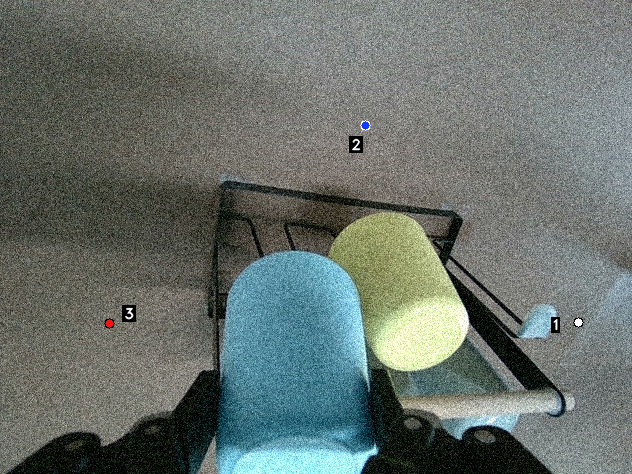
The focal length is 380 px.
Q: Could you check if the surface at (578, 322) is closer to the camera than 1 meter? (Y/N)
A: Y
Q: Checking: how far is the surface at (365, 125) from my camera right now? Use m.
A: 0.320
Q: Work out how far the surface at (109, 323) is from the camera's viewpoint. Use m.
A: 0.346
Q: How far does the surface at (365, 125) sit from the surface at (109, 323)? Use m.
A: 0.288
